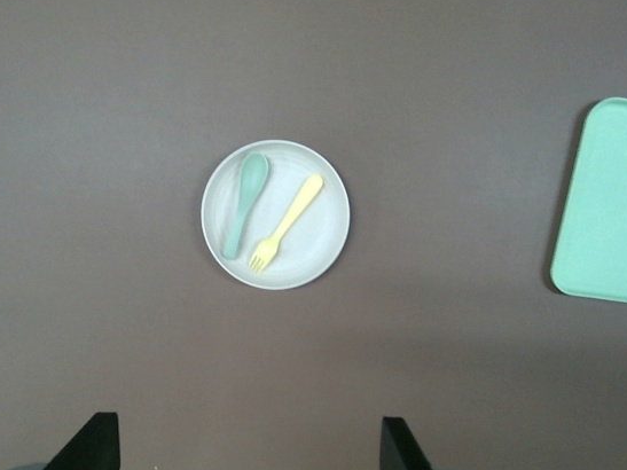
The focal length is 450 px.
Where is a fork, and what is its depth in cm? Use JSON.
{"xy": [266, 251], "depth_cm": 61.9}
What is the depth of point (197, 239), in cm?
63.0
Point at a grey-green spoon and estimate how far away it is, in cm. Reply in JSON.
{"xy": [253, 174], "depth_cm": 59.5}
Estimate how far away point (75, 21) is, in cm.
58.8
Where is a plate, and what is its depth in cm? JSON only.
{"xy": [312, 245], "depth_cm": 62.3}
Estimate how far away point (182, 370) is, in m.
0.66
